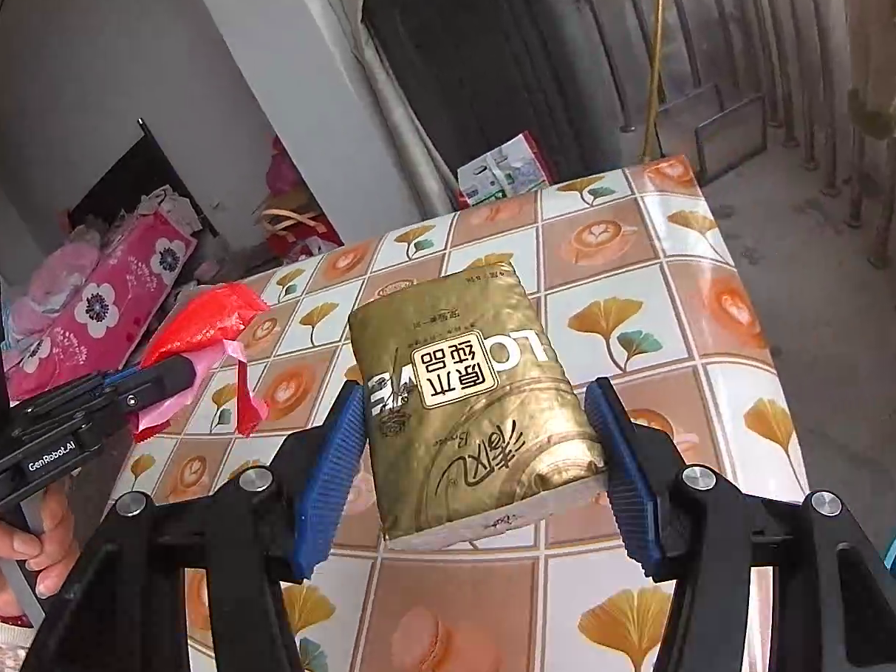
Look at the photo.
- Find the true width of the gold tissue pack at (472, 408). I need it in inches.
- 2 inches
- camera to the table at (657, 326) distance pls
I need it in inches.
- 11 inches
